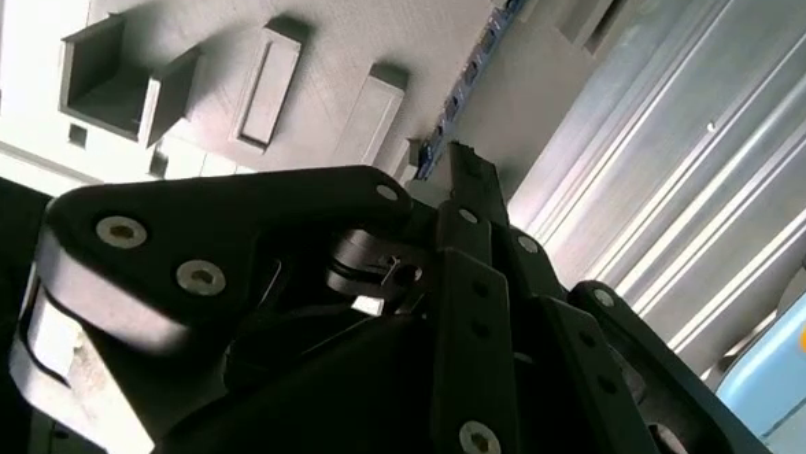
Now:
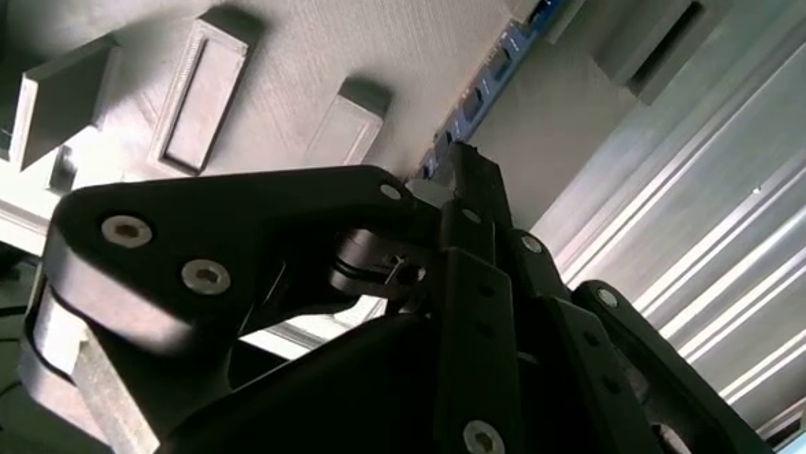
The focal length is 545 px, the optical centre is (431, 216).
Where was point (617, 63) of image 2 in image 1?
[575, 32]
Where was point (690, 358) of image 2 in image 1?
[674, 278]
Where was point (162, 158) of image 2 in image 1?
[239, 137]
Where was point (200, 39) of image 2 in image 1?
[266, 42]
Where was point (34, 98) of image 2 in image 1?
[158, 93]
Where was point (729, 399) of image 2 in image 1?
[714, 313]
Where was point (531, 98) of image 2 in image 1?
[516, 66]
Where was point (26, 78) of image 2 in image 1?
[152, 80]
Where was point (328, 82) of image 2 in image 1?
[360, 68]
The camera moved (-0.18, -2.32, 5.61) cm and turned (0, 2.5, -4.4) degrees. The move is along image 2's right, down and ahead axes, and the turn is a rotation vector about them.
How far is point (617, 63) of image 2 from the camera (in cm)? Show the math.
Same point in image 1: (575, 32)
Lens distortion: small
Corrected for the turn = (575, 32) rotated by (0, -2.5, 4.4) degrees = (563, 45)
Parallax in x = 563 - 617 = -54 px
Pixels from centre = 563 - 431 = 132 px
Depth = (focal length × move right - pixels from centre × move ahead) / parallax = (545 × (-0.18) - 132 × 5.61) / (-54) = (-98.1 - 740.52) / (-54) = -838.62 / (-54) = 15.5 cm
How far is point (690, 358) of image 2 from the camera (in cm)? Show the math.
Same point in image 1: (674, 278)
Lens distortion: small
Corrected for the turn = (674, 278) rotated by (0, -2.5, 4.4) degrees = (641, 294)
Parallax in y = 294 - 358 = -64 px
Pixels from centre = 294 - 216 = 78 px
Depth = (focal length × move down - pixels from centre × move ahead) / parallax = (545 × (-2.32) - 78 × 5.61) / (-64) = (-1264.4 - 437.58) / (-64) = -1701.98 / (-64) = 26.6 cm
